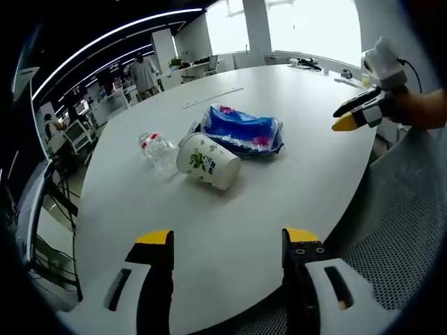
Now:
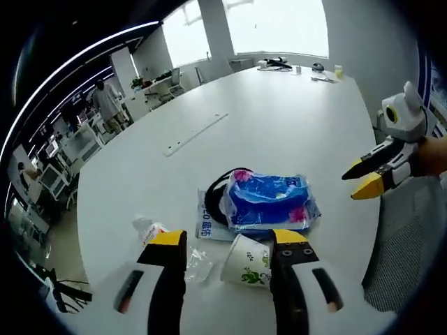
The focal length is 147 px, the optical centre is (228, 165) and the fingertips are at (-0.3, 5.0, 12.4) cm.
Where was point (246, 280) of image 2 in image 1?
[193, 163]
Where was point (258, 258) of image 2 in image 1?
[207, 144]
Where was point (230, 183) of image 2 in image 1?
[212, 106]
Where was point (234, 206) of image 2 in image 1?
[209, 120]
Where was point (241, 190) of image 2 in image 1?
[219, 112]
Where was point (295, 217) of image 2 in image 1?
[258, 141]
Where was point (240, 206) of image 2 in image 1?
[215, 123]
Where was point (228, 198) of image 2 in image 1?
[208, 115]
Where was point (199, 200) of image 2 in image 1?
[192, 126]
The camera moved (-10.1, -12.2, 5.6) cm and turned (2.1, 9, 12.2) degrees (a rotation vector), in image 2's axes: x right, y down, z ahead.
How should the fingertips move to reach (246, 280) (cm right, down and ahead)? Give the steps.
Same point in image 1: (193, 163)
Lens distortion: too large to triangulate
Depth by eye ≈ 13.8 cm
Right of the camera ≈ 2.3 cm
Down from the camera ≈ 14.1 cm
Offset = (right, down, depth) − fingertips = (2.3, 14.1, 13.8) − (-0.3, 5.0, 12.4) = (2.6, 9.1, 1.4) cm
Between the fingers? no
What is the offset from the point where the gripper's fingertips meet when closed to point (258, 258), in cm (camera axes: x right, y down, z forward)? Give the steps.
Same point in image 1: (207, 144)
Lens distortion: too large to triangulate
Depth by eye ≈ 14.6 cm
Right of the camera ≈ 3.6 cm
Down from the camera ≈ 11.0 cm
Offset = (right, down, depth) − fingertips = (3.6, 11.0, 14.6) − (-0.3, 5.0, 12.4) = (3.9, 6.0, 2.2) cm
Between the fingers? no
